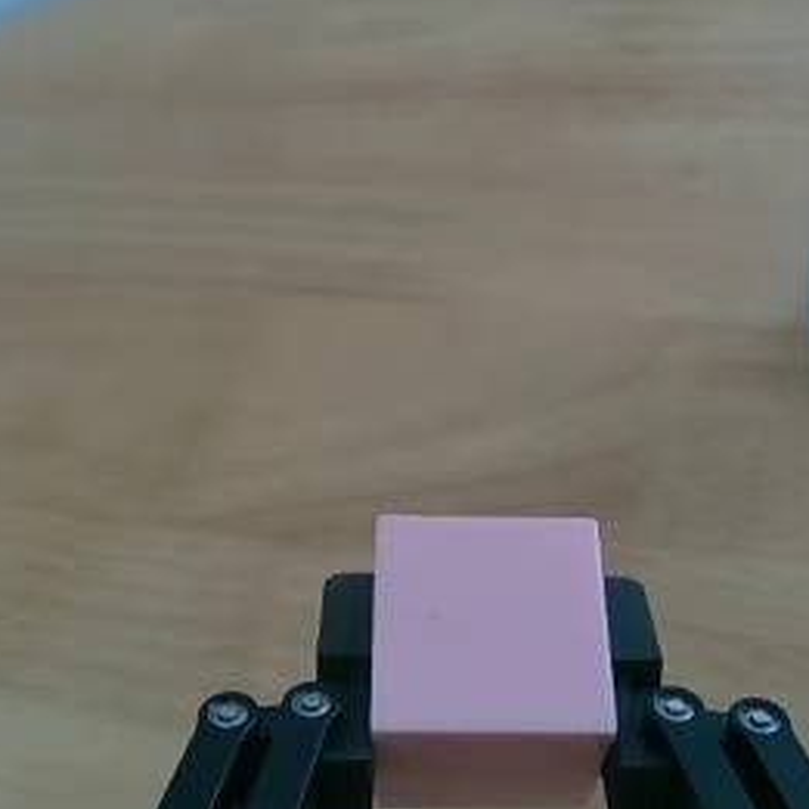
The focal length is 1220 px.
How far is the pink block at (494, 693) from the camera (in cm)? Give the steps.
Actual size ≈ 3.6 cm
Edge pixels: (494, 519), (494, 804)
Apparent size = 804 − 519 = 285 px
Depth = focal length × actual size / apparent size = 1220 × 3.6 / 285 = 15.4 cm
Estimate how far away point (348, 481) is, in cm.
27.8
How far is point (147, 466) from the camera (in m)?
0.294
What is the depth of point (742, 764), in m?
0.137
